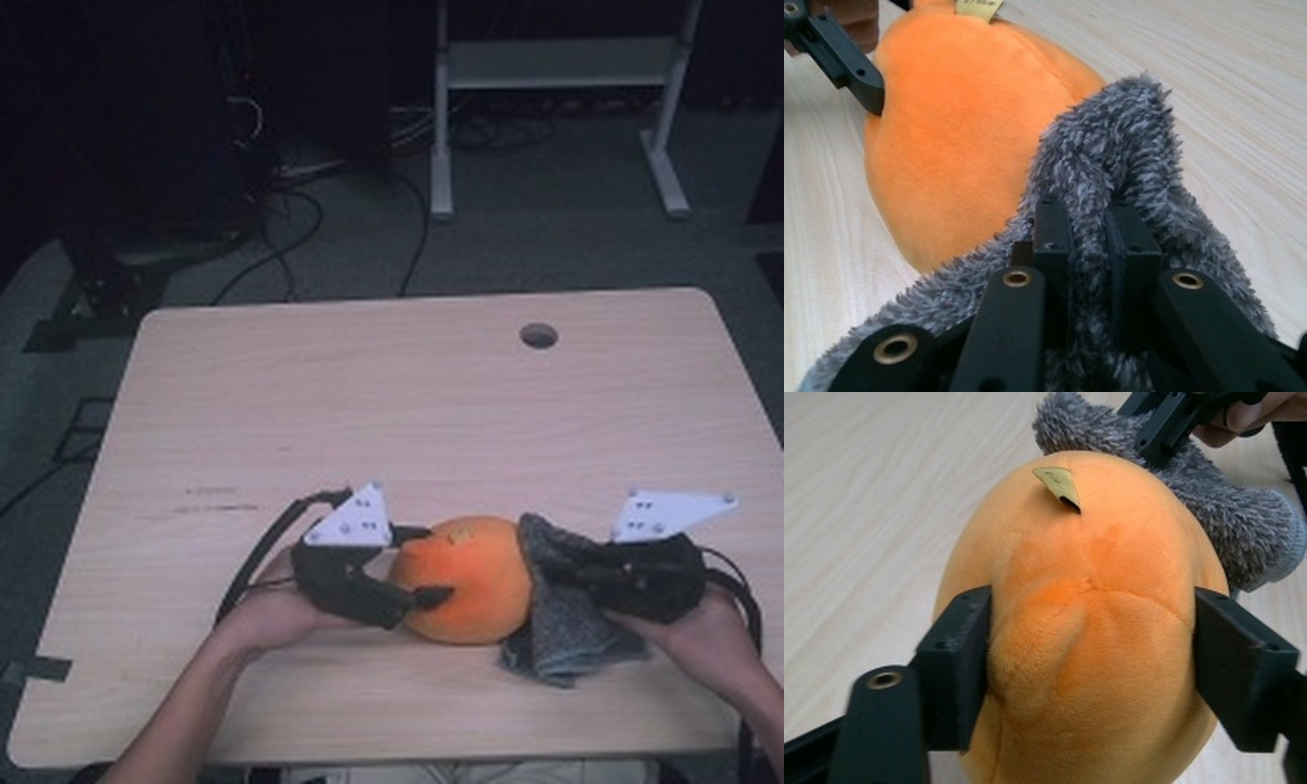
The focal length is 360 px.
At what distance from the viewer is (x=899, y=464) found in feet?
1.049

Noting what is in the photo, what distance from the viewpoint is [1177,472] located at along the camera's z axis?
6.66 inches

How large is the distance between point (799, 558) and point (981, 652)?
227mm

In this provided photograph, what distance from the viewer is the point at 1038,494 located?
0.094m

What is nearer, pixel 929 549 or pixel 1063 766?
pixel 1063 766

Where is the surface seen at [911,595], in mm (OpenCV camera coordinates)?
(-83, 5, 224)

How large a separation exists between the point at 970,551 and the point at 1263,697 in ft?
0.259

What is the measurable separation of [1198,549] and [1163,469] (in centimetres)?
8.4

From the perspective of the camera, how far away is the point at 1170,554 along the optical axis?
8.3 cm

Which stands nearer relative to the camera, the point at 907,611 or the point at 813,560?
the point at 907,611

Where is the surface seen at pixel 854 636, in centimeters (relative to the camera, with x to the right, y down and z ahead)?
(-10.8, 2.7, 20.5)

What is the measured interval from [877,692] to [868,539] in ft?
0.736

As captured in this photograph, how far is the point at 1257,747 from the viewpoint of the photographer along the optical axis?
2.81 inches

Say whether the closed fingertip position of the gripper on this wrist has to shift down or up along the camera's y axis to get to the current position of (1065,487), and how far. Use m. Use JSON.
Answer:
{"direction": "up", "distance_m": 0.033}

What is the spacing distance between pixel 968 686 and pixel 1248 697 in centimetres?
5.6

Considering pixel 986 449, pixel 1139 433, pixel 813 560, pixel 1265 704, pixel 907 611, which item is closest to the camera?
pixel 1265 704

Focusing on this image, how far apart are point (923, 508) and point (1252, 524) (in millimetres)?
227

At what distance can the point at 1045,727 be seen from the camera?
0.079 metres

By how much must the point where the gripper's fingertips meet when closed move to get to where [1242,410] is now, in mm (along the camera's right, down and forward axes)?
(86, -97, 62)

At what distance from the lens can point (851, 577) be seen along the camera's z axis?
0.766 ft

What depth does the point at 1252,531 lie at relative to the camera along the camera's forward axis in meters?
0.154

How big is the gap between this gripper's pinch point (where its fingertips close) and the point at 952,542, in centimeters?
16.6

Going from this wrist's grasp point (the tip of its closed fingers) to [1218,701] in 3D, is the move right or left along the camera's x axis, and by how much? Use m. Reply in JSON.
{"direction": "right", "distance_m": 0.026}

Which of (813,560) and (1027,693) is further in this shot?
(813,560)

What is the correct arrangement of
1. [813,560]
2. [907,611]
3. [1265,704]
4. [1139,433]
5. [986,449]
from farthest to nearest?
1. [986,449]
2. [813,560]
3. [907,611]
4. [1139,433]
5. [1265,704]

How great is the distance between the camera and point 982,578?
96mm

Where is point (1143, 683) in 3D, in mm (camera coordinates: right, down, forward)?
(22, 21, 77)
